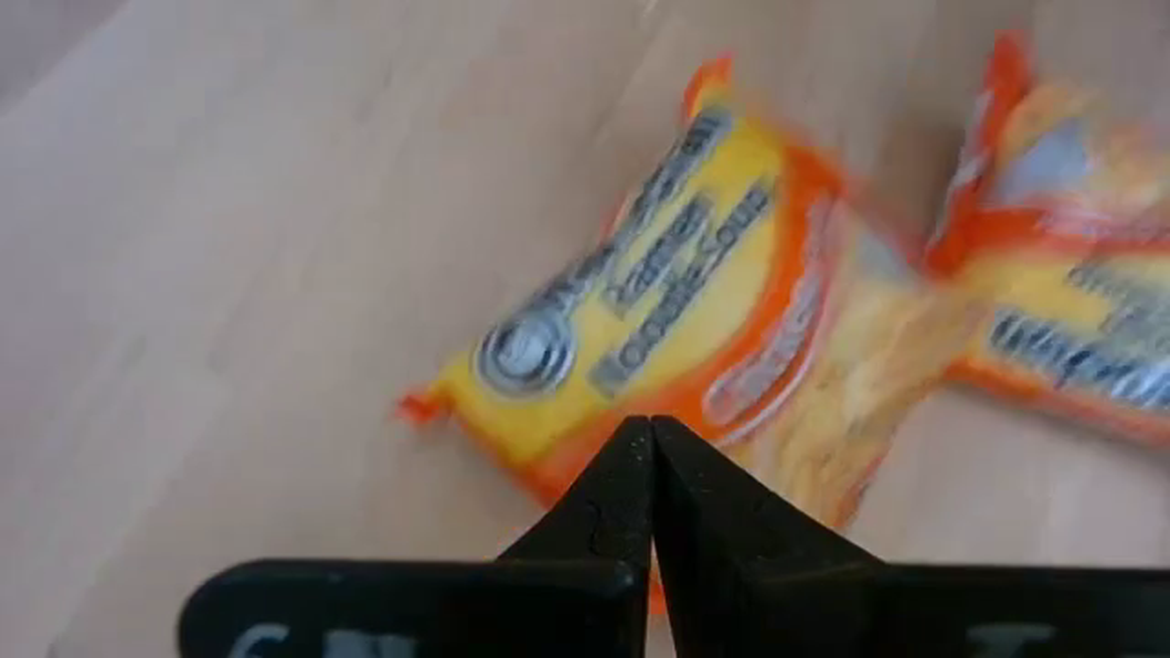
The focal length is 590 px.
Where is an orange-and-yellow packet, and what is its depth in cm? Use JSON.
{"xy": [1053, 227], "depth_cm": 18.7}
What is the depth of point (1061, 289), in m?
0.19
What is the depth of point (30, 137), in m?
0.16
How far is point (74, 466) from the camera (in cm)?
14.1
